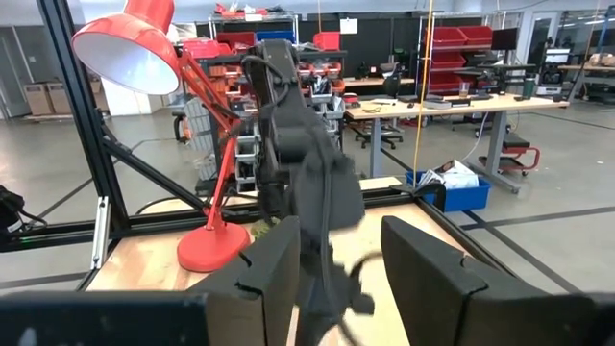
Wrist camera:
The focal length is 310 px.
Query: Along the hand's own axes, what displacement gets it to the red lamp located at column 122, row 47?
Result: 0.238 m to the left, 0.070 m up, 0.312 m forward
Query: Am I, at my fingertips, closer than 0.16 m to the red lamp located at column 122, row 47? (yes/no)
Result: no
